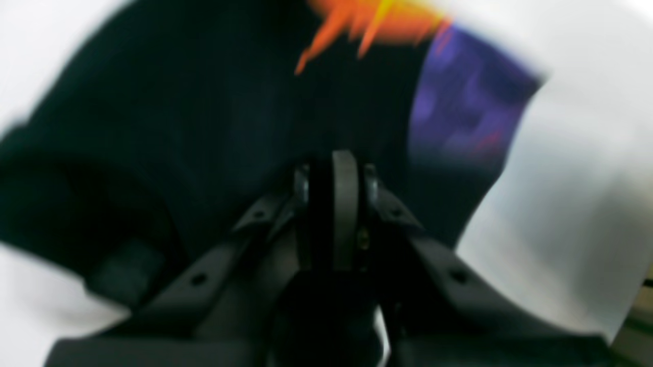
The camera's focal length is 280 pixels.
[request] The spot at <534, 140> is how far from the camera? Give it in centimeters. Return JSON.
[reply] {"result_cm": 17.4}
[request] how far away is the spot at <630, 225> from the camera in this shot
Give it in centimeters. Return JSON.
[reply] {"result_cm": 17.0}
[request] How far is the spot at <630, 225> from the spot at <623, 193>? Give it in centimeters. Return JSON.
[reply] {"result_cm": 2.1}
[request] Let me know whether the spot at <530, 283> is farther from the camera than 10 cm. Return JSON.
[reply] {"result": true}
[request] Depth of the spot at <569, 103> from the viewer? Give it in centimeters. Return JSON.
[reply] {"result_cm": 17.3}
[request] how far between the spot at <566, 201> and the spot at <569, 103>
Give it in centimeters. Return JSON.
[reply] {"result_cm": 6.2}
